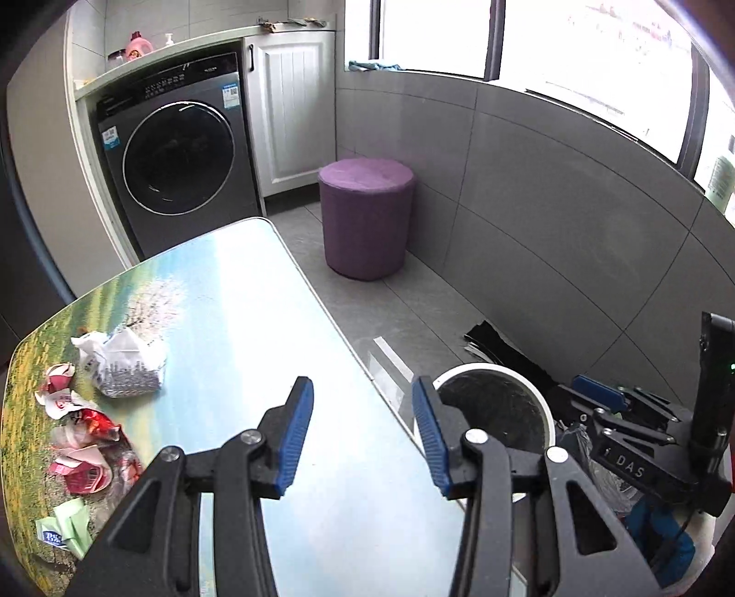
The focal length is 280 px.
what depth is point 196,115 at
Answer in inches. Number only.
29.0
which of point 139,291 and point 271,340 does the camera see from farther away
point 139,291
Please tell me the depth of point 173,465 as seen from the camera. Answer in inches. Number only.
2.3
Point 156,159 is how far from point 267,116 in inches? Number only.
19.6
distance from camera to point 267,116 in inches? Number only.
37.3
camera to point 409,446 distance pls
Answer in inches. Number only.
7.3
